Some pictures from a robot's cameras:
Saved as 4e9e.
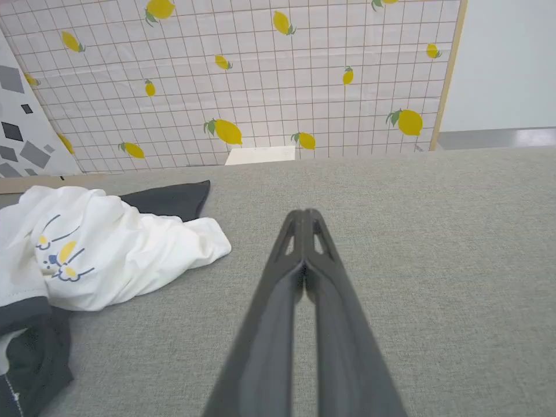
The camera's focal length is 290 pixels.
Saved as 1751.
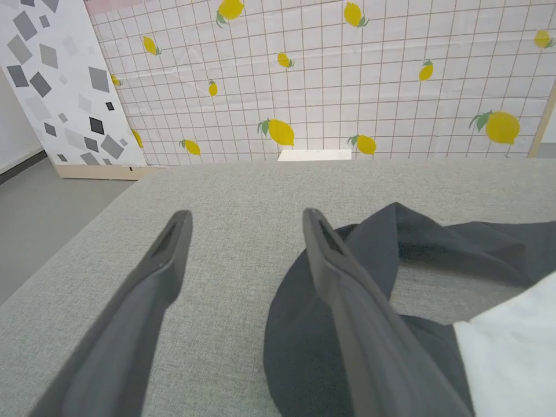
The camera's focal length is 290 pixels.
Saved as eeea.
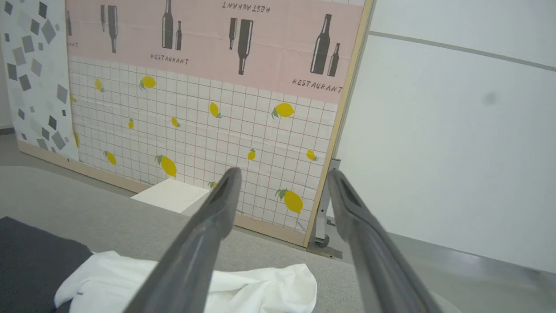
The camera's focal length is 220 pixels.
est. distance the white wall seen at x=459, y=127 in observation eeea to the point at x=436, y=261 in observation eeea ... 0.67 m.
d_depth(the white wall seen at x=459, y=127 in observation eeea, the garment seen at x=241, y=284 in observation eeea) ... 0.60 m.
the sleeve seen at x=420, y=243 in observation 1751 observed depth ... 0.23 m.
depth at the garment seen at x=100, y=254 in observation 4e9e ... 0.25 m.
